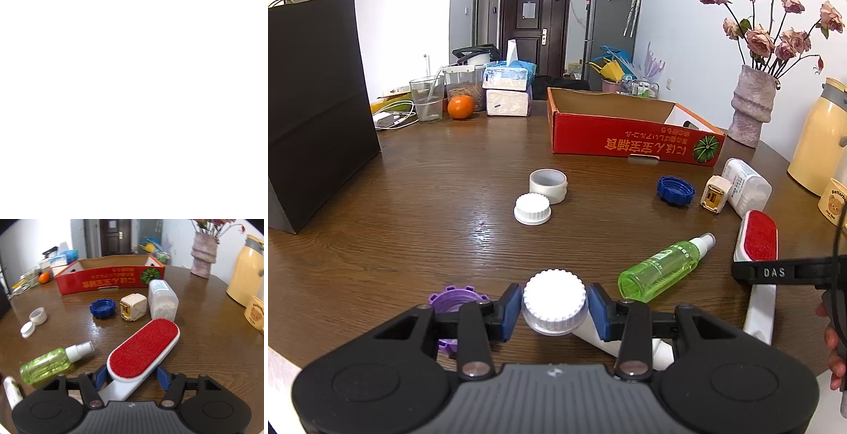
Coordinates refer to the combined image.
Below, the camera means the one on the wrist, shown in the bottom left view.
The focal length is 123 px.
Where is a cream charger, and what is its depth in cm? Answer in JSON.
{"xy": [133, 308], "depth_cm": 21.8}
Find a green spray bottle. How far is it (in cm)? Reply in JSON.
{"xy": [47, 364], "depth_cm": 14.5}
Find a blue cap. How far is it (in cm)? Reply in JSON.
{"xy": [102, 308], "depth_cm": 25.4}
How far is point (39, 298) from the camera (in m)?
0.34
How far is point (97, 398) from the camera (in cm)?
6.2
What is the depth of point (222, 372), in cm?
16.0
